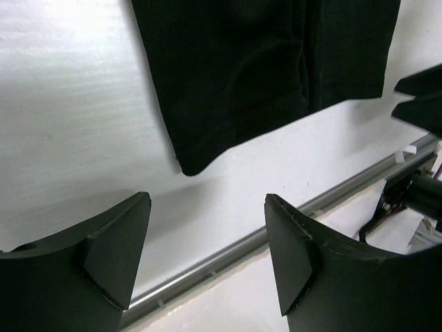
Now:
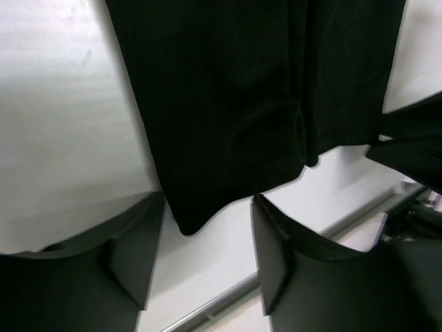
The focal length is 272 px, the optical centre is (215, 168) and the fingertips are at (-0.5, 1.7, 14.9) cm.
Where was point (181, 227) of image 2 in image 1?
[184, 168]
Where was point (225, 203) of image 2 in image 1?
[227, 147]
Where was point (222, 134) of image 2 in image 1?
[225, 75]
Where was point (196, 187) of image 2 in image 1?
[199, 129]
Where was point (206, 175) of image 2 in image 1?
[208, 117]
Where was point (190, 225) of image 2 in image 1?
[193, 166]
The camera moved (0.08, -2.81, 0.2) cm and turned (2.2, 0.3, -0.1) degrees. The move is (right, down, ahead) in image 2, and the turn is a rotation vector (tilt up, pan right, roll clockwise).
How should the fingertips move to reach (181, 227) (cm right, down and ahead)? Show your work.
In image 1: (184, 168)
Lens distortion: small
Corrected for the turn = (184, 168) rotated by (-2.2, -0.3, 0.1) degrees = (183, 178)
Parallax in y = 178 - 227 = -49 px
Pixels from centre = 178 - 168 = 10 px
Depth = (focal length * move down - pixels from centre * move ahead) / parallax = (272 * (-2.81) - 10 * 0.2) / (-49) = (-764.32 - 2) / (-49) = -766.32 / (-49) = 15.6 cm
Right of the camera = (x - centre x) * depth / focal length = (181 - 215) * 15.6 / 272 = -1.9 cm
Down from the camera = (y - centre y) * depth / focal length = (227 - 168) * 15.6 / 272 = 3.4 cm
From the fingertips = (right, down, depth) - fingertips = (-1.9, 3.4, 15.6) - (-0.5, 1.7, 14.9) = (-1.4, 1.7, 0.7) cm
Between the fingers? maybe
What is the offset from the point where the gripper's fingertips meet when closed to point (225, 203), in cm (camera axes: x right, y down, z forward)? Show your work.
In image 1: (227, 147)
Lens distortion: small
Corrected for the turn = (227, 147) rotated by (-2.2, -0.3, 0.1) degrees = (226, 158)
Parallax in y = 158 - 203 = -45 px
Pixels from centre = 158 - 168 = -10 px
Depth = (focal length * move down - pixels from centre * move ahead) / parallax = (272 * (-2.81) - (-10) * 0.2) / (-45) = (-764.32 - (-2)) / (-45) = -762.32 / (-45) = 16.9 cm
Right of the camera = (x - centre x) * depth / focal length = (225 - 215) * 16.9 / 272 = 0.6 cm
Down from the camera = (y - centre y) * depth / focal length = (203 - 168) * 16.9 / 272 = 2.2 cm
From the fingertips = (right, down, depth) - fingertips = (0.6, 2.2, 16.9) - (-0.5, 1.7, 14.9) = (1.1, 0.5, 2.0) cm
Between the fingers? no
